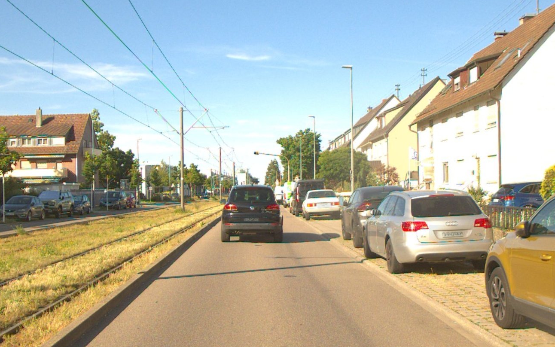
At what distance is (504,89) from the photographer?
34.1 m

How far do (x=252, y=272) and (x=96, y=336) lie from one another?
602cm

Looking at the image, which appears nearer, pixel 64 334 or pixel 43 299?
pixel 64 334

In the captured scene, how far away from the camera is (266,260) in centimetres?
1523

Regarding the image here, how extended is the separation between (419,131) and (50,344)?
4705 cm

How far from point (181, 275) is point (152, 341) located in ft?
17.8

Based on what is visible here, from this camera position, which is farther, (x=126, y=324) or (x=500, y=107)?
(x=500, y=107)

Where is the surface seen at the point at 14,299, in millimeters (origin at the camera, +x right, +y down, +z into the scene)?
(-3693, 1685, 9628)

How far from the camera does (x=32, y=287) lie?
10.9 meters

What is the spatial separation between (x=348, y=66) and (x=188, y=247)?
1043 inches

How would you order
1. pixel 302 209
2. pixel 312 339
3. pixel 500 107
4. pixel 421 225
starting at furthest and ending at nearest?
pixel 302 209 > pixel 500 107 > pixel 421 225 > pixel 312 339

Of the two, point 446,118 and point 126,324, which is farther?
point 446,118

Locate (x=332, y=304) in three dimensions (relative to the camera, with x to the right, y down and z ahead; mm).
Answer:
(752, 1706, 9464)

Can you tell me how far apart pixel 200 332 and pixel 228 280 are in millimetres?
4328

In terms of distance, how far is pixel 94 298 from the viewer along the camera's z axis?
30.8 ft

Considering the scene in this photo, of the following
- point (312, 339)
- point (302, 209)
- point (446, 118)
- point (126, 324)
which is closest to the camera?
point (312, 339)

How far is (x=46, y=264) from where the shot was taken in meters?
14.4

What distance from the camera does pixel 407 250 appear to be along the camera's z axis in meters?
12.2

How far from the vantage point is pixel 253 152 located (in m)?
79.9

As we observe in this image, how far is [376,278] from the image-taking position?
40.4ft

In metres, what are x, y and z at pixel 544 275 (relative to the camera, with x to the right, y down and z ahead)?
(2.57, 0.94, 6.74)

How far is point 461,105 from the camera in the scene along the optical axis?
41.0 m

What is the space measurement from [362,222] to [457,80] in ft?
96.1
